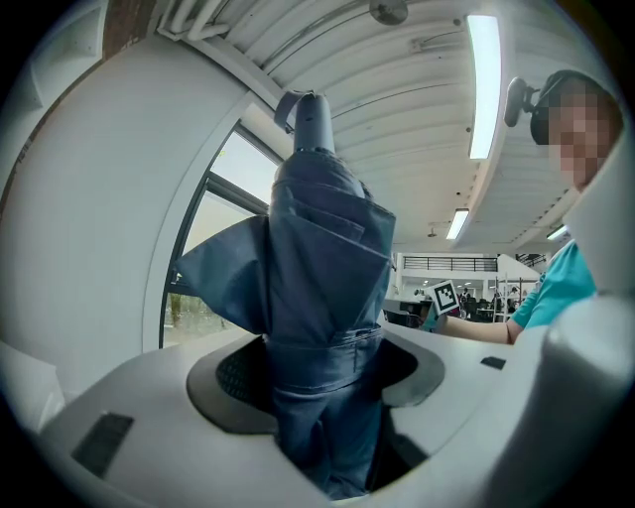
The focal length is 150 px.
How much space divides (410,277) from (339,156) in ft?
18.208

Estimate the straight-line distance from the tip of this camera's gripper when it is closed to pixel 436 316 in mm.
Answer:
312

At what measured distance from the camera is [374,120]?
1.173 metres

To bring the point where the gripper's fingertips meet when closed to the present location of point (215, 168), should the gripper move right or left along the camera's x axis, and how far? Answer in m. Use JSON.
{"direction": "left", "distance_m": 0.857}

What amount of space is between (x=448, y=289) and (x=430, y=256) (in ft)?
20.854

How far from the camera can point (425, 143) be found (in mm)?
1234

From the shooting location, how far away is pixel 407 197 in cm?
227.3

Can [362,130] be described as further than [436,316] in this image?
Yes

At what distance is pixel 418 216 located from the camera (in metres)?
2.734

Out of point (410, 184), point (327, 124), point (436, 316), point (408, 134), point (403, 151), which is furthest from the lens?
point (410, 184)

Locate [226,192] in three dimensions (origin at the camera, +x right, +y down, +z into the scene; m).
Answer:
(-0.745, -0.496, 1.093)

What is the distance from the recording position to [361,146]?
1537 millimetres

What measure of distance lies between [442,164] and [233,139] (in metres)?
2.396

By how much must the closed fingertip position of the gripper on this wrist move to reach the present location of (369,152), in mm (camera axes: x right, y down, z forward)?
(652, -1296, 1487)

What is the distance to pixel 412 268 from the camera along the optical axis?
5.477m

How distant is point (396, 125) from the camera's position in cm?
115.5

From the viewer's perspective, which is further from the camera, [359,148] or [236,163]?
[359,148]

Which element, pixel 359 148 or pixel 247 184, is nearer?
pixel 247 184

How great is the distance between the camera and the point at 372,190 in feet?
7.634

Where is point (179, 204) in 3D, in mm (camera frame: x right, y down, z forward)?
(-753, -262, 632)

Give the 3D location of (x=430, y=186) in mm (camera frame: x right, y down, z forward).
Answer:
(1725, -1008, 1842)

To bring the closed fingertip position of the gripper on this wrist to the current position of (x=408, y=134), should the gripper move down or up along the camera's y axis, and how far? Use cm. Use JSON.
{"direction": "up", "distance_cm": 132.1}

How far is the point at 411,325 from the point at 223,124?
1.457m

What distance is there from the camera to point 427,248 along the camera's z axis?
14.122 feet

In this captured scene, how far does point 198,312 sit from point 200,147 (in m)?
1.203

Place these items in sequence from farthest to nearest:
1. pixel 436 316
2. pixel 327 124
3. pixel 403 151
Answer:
pixel 403 151 → pixel 436 316 → pixel 327 124

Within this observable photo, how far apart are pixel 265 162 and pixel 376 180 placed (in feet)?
5.235
